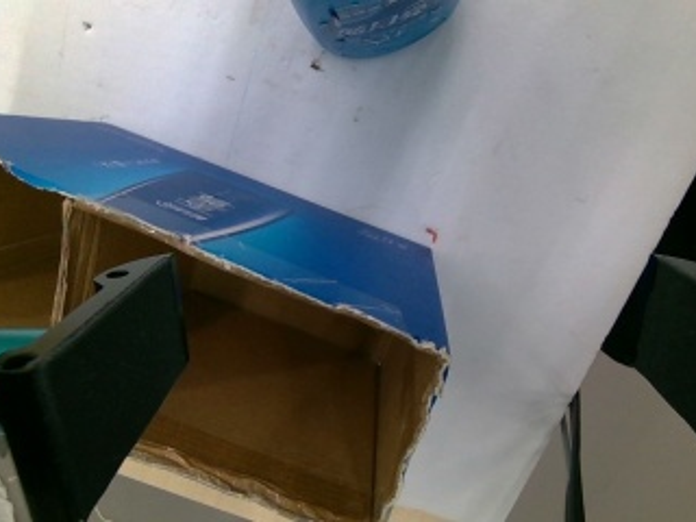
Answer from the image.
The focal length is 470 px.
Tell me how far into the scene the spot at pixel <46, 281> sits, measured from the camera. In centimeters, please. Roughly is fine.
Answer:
Looks like 30 cm.
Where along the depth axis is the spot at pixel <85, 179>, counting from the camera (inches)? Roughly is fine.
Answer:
Estimated at 8 in.
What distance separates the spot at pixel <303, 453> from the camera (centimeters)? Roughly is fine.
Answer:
Roughly 23 cm.
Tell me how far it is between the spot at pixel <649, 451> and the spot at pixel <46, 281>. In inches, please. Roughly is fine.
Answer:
About 43 in.
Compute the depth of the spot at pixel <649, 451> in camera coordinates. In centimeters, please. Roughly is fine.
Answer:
Roughly 93 cm from the viewpoint.
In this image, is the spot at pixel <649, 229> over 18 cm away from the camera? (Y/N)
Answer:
Y
